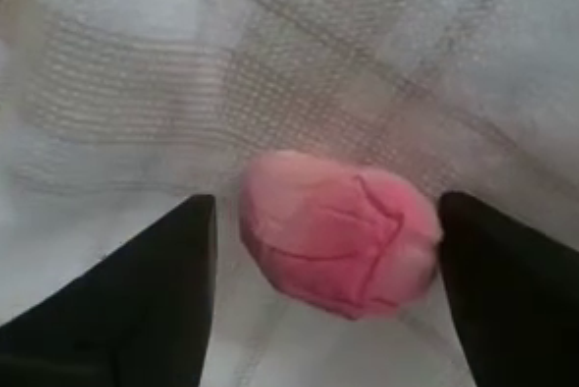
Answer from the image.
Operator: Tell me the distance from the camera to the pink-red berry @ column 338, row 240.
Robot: 9.3 cm
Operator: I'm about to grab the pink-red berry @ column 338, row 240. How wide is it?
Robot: 3.0 cm
